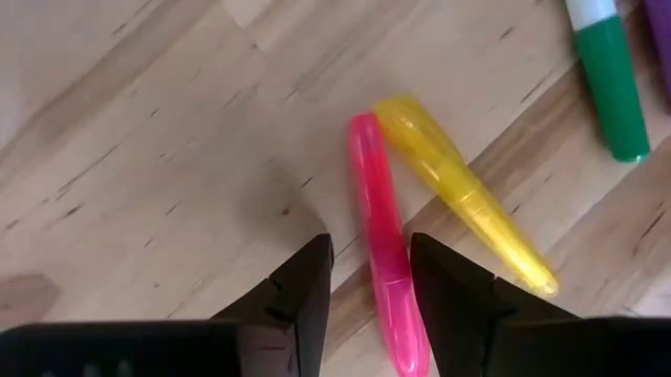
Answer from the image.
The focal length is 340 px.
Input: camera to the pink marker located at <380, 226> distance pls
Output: 10.5 cm
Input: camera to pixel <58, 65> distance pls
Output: 9.3 cm
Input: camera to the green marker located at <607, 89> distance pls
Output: 10.9 cm
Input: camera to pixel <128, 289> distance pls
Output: 10.4 cm
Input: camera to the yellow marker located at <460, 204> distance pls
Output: 10.8 cm
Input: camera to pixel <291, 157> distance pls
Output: 10.5 cm
